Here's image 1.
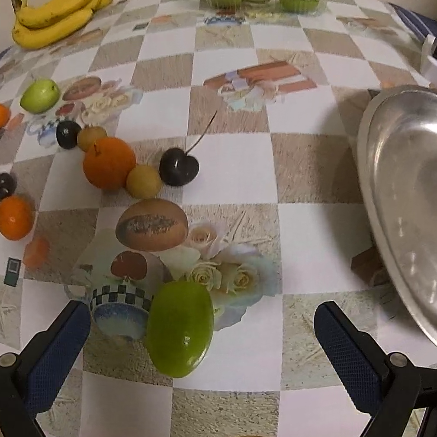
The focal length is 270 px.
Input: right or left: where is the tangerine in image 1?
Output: left
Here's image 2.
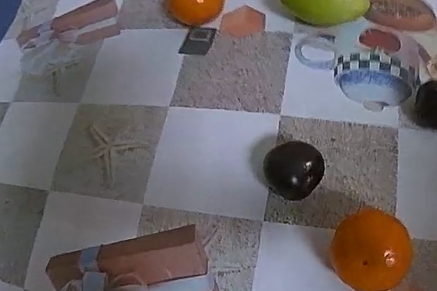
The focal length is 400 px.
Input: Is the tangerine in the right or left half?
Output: right
